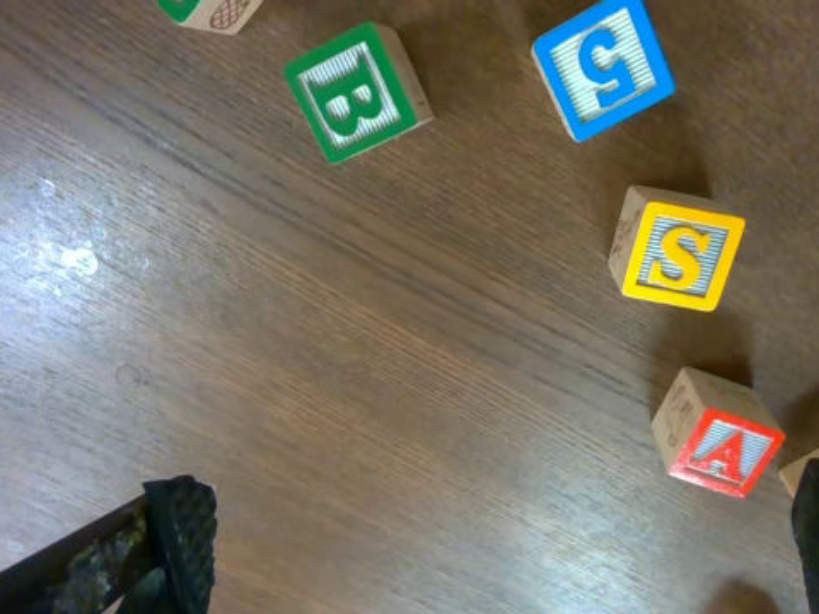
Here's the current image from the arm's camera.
> Relative to the small block at x=678, y=239, does the gripper go away from or toward it when sliding slightly right in the camera's view?
toward
> If grasping right here misses the small block at x=678, y=239, should the retry be further to the right or left in the camera view?
right
